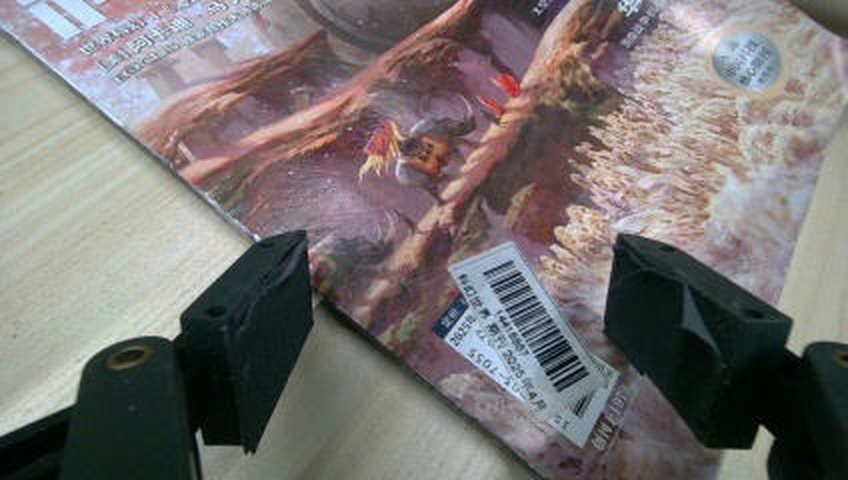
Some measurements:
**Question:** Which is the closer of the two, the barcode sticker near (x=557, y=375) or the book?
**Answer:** barcode sticker

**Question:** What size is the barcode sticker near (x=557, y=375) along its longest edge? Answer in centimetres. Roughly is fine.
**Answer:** 4

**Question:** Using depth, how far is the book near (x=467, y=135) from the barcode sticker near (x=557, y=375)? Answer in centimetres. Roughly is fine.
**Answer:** 7

